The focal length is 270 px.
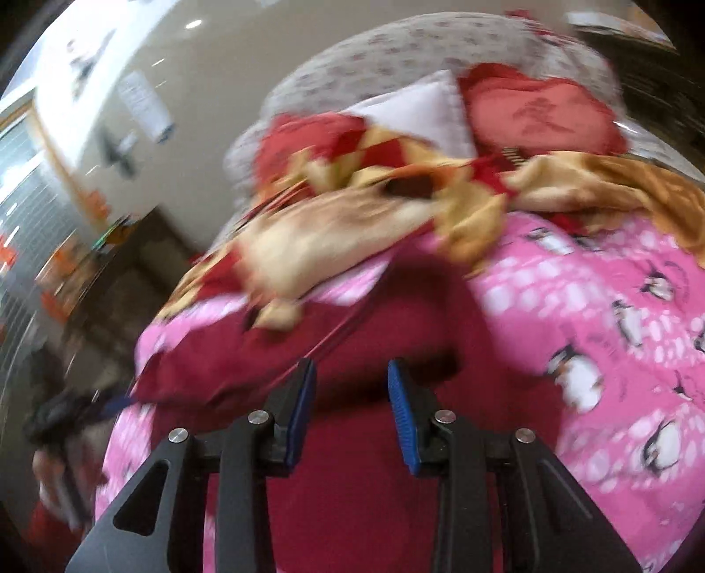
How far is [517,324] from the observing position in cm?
16.0

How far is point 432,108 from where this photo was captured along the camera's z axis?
49.1 cm

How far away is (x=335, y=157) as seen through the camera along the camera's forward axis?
0.36 m

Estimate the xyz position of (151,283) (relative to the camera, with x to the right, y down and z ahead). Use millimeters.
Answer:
(-1903, -125, 2039)

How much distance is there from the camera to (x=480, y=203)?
0.734 feet

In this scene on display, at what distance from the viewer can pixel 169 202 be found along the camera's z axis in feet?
4.55

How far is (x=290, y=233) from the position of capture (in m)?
0.28

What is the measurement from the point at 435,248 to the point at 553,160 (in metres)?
0.18

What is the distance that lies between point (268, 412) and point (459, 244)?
194mm

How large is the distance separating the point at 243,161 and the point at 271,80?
16.90 inches

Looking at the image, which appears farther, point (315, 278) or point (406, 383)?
point (315, 278)

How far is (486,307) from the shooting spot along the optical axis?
177mm

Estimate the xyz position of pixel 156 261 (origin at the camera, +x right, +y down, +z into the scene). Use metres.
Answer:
(-1.638, -0.293, 1.803)

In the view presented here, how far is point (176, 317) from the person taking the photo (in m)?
0.40

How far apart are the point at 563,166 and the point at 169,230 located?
2.03m

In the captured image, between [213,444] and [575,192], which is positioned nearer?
[213,444]

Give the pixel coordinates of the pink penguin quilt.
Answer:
(594, 352)

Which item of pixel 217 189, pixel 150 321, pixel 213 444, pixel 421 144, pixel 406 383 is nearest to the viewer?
pixel 213 444
